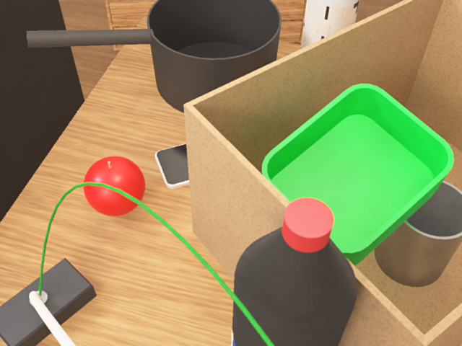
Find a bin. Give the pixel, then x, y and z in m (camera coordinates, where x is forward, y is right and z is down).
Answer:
(362, 166), at (0.601, 0.147, -0.007)

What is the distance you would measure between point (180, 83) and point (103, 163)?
0.186 meters

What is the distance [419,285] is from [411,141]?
0.177 meters

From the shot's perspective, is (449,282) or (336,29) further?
(336,29)

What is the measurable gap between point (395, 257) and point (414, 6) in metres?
0.307

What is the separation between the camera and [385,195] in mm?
585

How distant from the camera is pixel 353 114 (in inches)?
24.75

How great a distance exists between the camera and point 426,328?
0.604 m

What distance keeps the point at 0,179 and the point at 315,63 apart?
0.661 meters

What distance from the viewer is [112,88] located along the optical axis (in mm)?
865

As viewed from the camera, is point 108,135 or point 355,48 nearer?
point 355,48

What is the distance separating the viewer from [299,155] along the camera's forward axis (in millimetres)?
613

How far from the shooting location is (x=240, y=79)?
0.545 m

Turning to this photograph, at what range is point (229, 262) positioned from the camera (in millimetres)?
624

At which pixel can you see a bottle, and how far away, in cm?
[294, 282], 33.9 cm

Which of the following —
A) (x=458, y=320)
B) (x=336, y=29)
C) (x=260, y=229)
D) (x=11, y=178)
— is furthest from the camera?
(x=11, y=178)

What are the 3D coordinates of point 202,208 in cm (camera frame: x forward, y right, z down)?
(61.5, -3.3, 4.1)

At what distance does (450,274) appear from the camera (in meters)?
0.649

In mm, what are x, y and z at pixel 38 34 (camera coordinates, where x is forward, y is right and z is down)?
(719, -258, -186)
